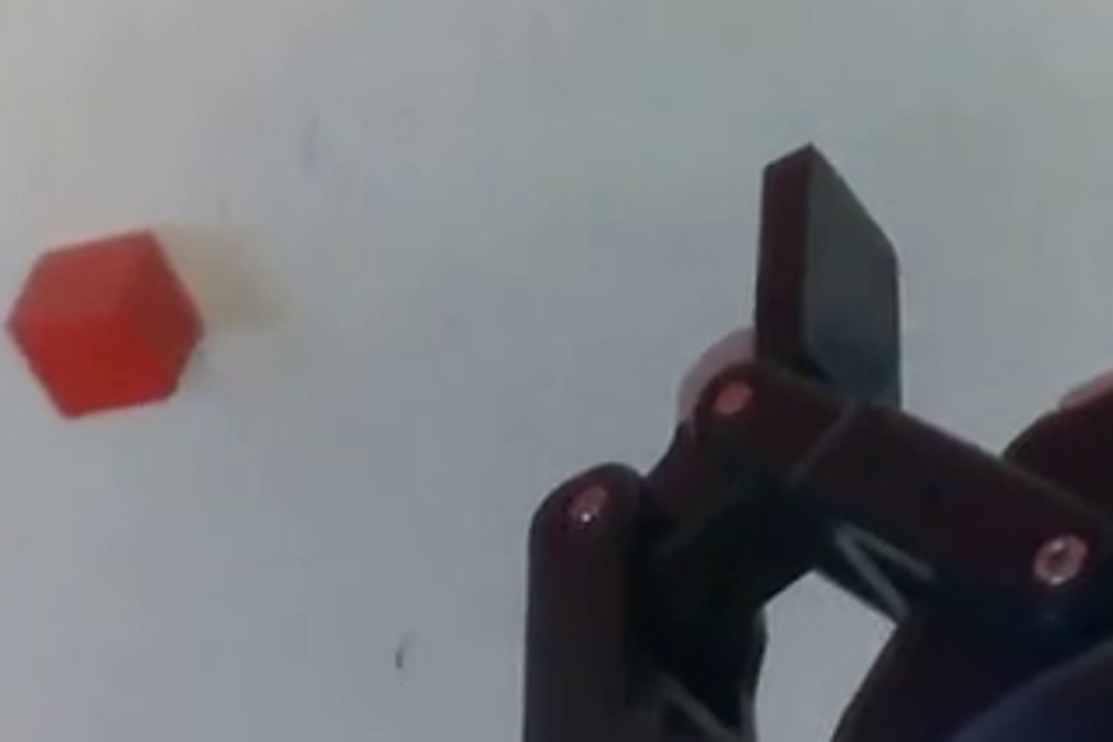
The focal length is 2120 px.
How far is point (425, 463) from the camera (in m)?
0.556
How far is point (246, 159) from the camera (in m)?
0.495
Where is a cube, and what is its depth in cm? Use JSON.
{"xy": [103, 327], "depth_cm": 48.8}
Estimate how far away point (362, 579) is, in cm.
58.3
